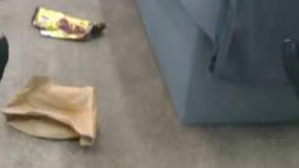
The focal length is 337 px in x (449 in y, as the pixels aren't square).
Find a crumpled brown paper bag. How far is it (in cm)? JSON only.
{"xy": [52, 110], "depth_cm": 64.8}
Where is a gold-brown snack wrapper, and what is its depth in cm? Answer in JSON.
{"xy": [66, 25], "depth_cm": 93.1}
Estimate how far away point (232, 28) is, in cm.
53.8
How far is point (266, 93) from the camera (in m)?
0.696
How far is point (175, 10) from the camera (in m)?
0.715
